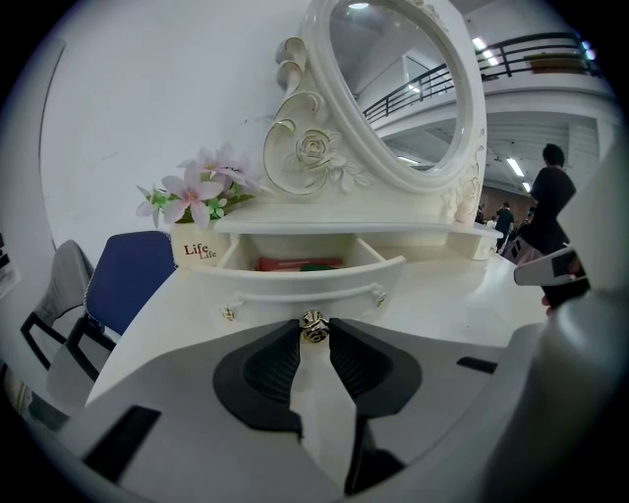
Operator: Check if point x=210, y=295 is closer to camera than point x=400, y=185.
Robot: Yes
Operator: Distance, the small gold knob seen at x=313, y=327 to the drawer seen at x=301, y=286?
Robot: approx 3.3 centimeters
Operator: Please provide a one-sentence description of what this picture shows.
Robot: A gripper is positioned in front of an ornate white dressing table with an open drawer, an oval mirror and a pot of pink flowers, while people stand in the background of a large indoor space.
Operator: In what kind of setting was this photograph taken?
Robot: A large indoor hall
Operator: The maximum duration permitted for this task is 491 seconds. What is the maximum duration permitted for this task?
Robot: 491 seconds
Operator: For this photo, is point x=345, y=230 or the small gold knob seen at x=313, y=327 closer to the camera?
Robot: That would be the small gold knob seen at x=313, y=327.
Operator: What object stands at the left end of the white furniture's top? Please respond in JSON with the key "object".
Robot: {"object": "pot of pink flowers"}
Operator: Who's farther from the camera here, the drawer seen at x=301, y=286 or point x=192, y=188?
Robot: The farther one is point x=192, y=188.
